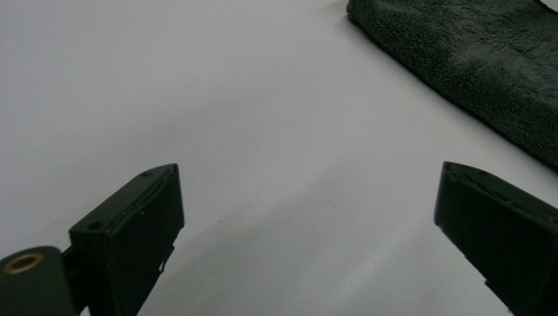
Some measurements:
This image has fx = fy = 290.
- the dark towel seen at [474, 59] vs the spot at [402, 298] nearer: spot at [402, 298]
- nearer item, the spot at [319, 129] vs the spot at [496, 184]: spot at [496, 184]
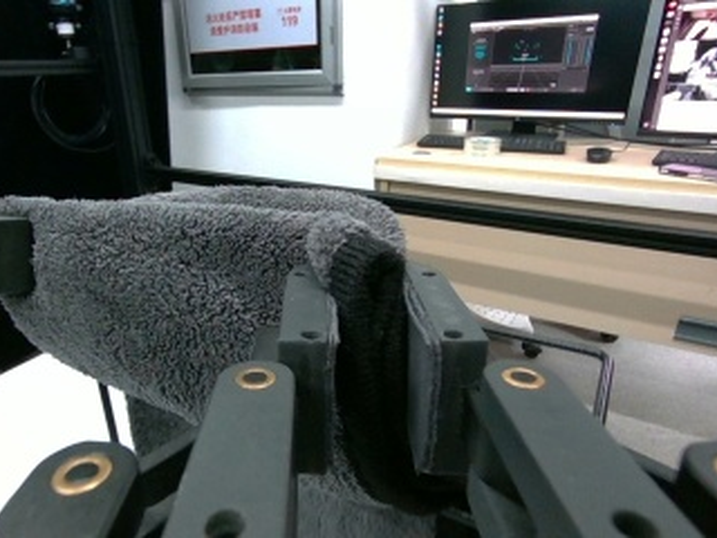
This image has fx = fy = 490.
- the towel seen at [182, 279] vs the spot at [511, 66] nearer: towel seen at [182, 279]
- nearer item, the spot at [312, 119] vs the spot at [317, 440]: spot at [317, 440]
